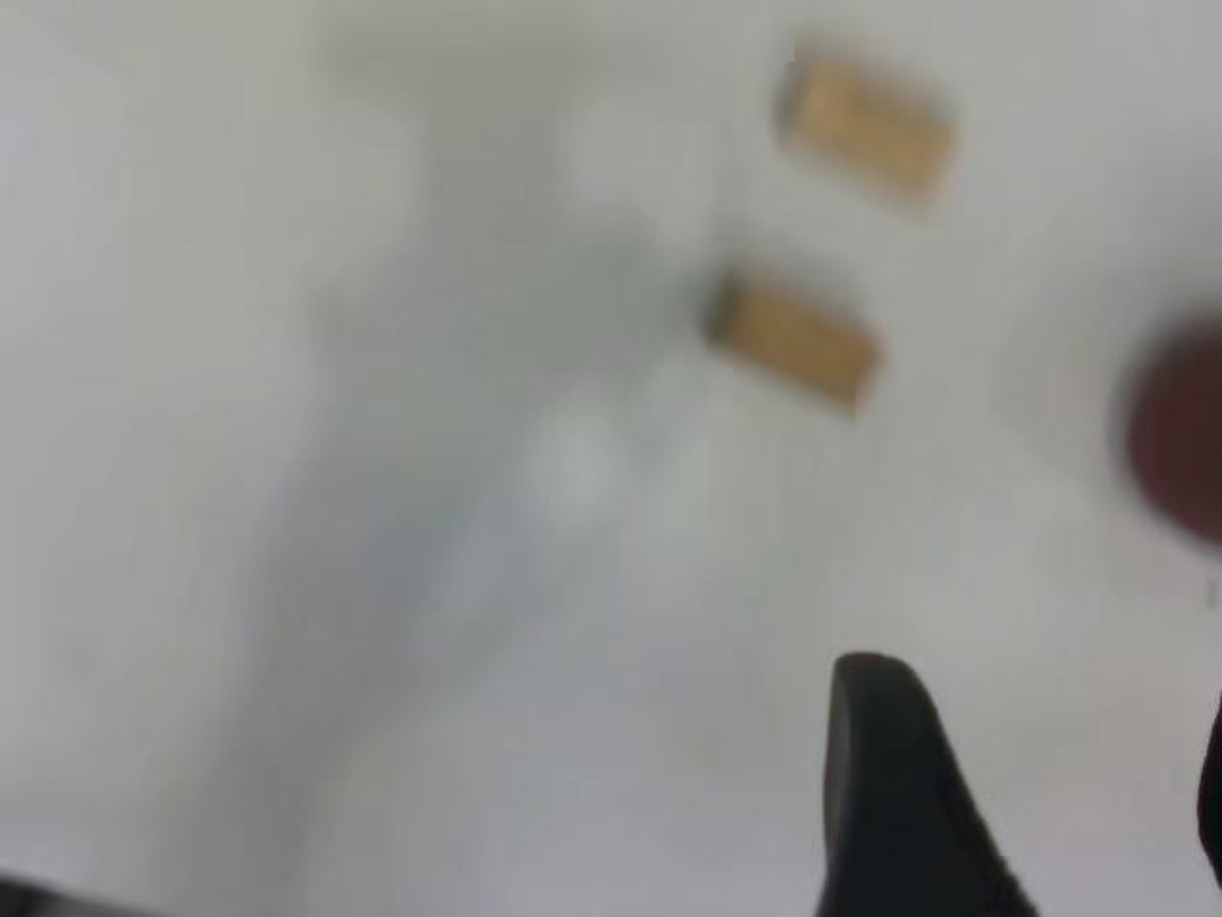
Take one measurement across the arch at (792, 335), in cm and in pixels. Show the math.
Physical size ≈ 7.0 cm
Endpoints: (717, 298), (871, 374)
Apparent size = √((871 - 717)² + (374 - 298)²) = 172 px
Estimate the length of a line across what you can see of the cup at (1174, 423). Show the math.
Physical size ≈ 7.9 cm
Endpoints: (1174, 337), (1174, 520)
Apparent size = 520 - 337 = 183 px
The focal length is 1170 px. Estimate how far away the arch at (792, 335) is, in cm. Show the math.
Distance = focal length · physical size / apparent size = 1170 · 7.0 / 172 = 47.6 cm
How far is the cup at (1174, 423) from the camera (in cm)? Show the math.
Distance = focal length · physical size / apparent size = 1170 · 7.9 / 183 = 50.5 cm
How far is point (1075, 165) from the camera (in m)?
0.486
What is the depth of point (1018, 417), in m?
0.504
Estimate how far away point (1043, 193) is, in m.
0.487
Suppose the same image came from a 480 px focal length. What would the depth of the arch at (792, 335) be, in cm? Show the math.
Distance = focal length · physical size / apparent size = 480 · 7.0 / 172 = 19.5 cm
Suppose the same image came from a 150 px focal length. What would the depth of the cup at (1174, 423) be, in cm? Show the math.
Distance = focal length · physical size / apparent size = 150 · 7.9 / 183 = 6.5 cm
